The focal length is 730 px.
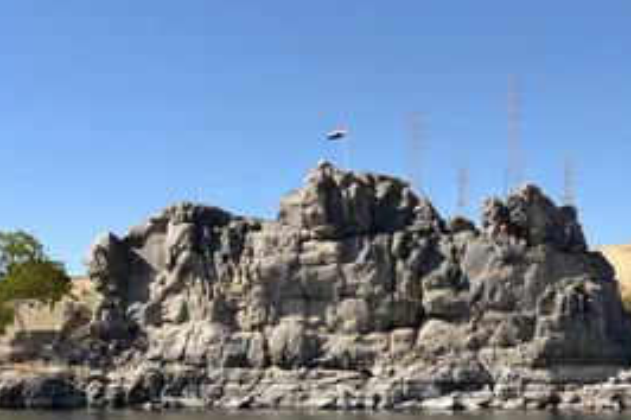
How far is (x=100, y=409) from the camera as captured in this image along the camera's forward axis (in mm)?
78798

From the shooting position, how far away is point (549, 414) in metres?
67.9

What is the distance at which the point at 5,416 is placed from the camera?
69160 mm

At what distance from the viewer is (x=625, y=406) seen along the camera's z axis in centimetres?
7289
